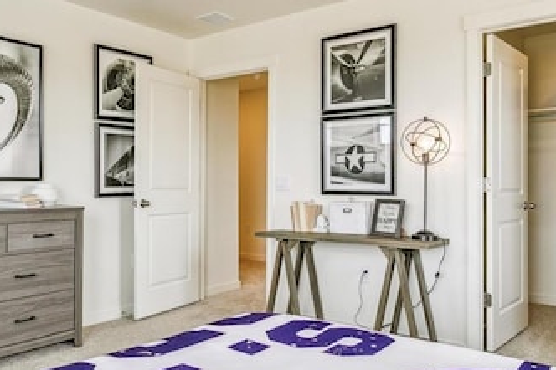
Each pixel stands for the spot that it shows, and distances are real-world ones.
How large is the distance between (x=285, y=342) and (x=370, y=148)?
246cm

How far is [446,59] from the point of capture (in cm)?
371

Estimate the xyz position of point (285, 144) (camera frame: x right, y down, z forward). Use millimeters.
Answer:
(51, -322, 4377)

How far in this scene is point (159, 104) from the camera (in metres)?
4.42

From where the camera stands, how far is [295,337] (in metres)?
1.79

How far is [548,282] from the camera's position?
5.16 metres

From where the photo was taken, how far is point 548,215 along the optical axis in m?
5.17

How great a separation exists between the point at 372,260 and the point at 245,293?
1.71 meters

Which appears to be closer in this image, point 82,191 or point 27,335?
point 27,335

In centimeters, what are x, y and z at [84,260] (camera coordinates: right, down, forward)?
(-150, 58, 408)

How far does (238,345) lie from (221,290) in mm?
3749

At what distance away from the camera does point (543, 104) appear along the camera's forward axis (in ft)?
16.8

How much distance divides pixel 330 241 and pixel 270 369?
236 cm

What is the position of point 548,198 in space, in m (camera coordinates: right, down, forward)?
(2.46, 0.13, 5.16)

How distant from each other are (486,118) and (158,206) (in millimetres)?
2520

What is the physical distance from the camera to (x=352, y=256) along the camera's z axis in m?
4.08

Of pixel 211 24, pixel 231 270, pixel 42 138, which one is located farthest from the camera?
pixel 231 270

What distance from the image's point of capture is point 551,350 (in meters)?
3.66

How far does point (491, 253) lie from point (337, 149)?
1273 millimetres

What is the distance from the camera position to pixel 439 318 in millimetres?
3716

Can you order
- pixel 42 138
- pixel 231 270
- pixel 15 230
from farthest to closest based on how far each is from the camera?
pixel 231 270 → pixel 42 138 → pixel 15 230

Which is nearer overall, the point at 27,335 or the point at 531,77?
the point at 27,335

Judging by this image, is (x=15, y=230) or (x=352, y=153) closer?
(x=15, y=230)
